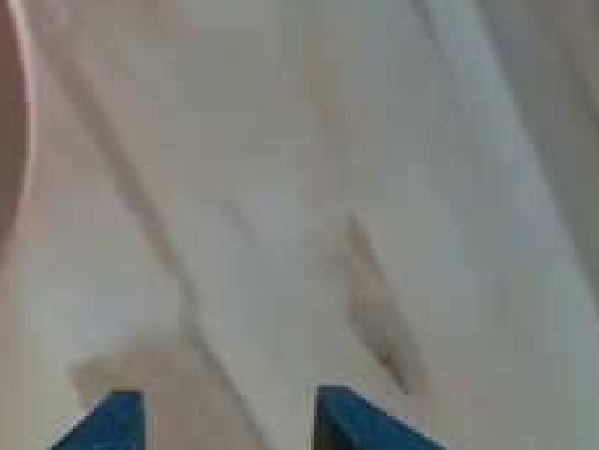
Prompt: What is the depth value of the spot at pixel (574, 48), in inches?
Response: I'd say 8 in.

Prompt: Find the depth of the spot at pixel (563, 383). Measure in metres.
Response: Close to 0.24 m.

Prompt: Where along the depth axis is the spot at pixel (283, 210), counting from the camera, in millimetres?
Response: About 218 mm from the camera.

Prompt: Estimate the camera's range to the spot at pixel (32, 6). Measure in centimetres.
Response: Its depth is about 20 cm.

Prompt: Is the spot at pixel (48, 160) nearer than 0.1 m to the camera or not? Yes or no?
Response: No

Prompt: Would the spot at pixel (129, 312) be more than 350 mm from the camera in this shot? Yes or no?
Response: No

